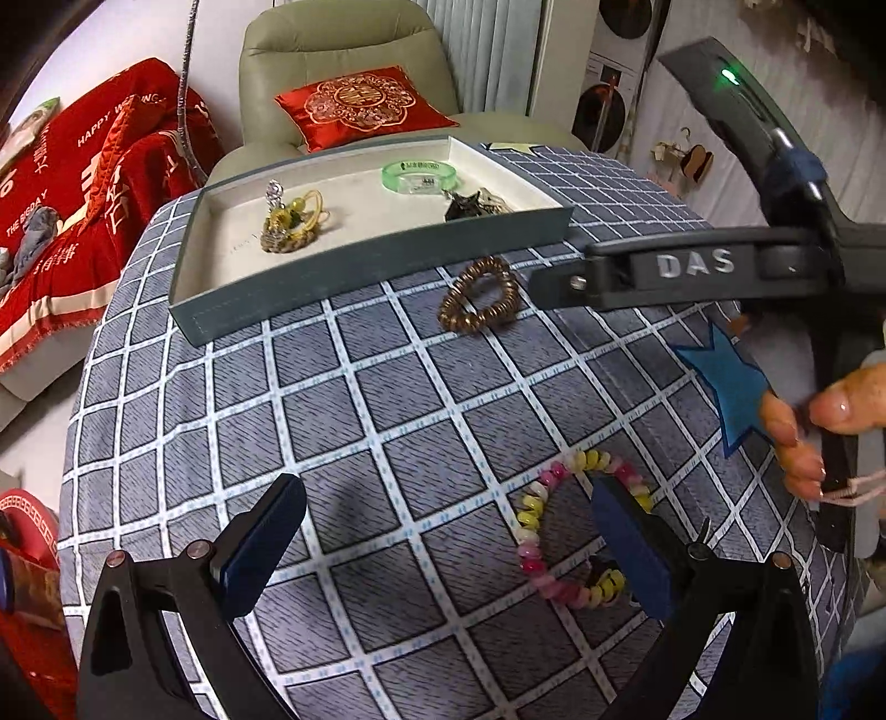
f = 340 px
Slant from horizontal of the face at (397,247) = 86°
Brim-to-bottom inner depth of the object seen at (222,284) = 3.1 cm
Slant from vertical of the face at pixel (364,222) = 89°
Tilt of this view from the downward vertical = 39°
